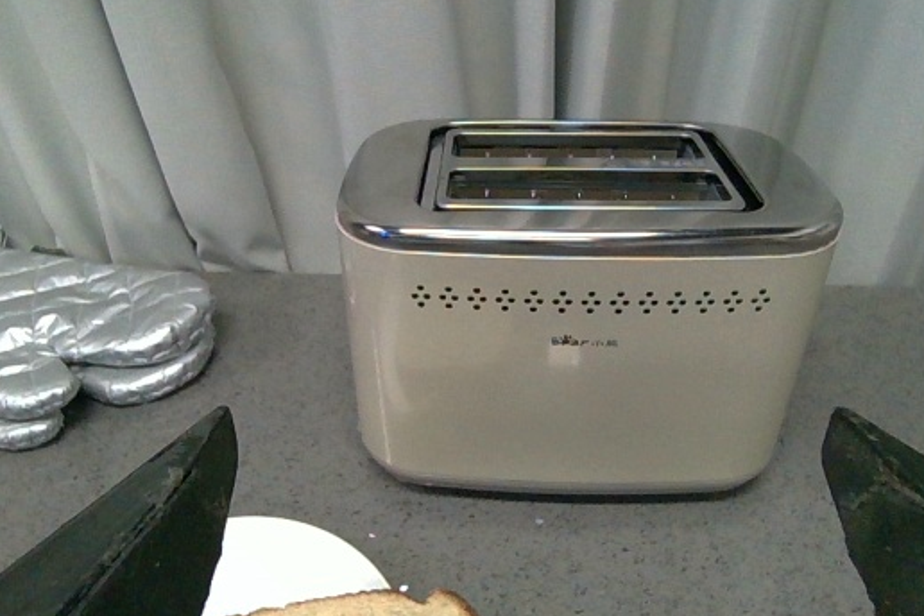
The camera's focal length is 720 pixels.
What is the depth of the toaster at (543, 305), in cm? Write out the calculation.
Physical size ~ 23.2 cm
Edges: (348, 302), (815, 311)
Apparent size = sqrt((815 - 348)**2 + (311 - 302)**2) = 467 px
Depth = focal length * physical size / apparent size = 720 * 23.2 / 467 = 35.8 cm
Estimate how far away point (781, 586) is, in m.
0.37
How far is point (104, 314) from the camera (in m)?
0.51
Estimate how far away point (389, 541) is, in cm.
39.3
